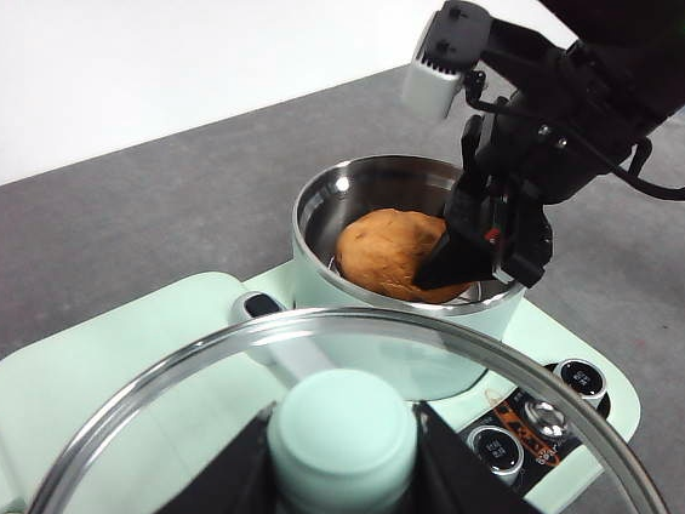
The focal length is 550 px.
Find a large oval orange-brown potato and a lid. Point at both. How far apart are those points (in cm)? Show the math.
Large oval orange-brown potato: pixel (381, 249), depth ≈ 34.2 cm
Lid: pixel (360, 449), depth ≈ 10.2 cm
Difference across the image ≈ 5.9 cm
Depth difference = 34.2 - 10.2 = 24.0 cm
Straight-line distance = sqrt(difference across the image^2 + depth difference^2) = sqrt(5.9^2 + 24.0^2) = 24.7 cm
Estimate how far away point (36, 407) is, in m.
0.301
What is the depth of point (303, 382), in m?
0.116
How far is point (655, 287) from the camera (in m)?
0.536
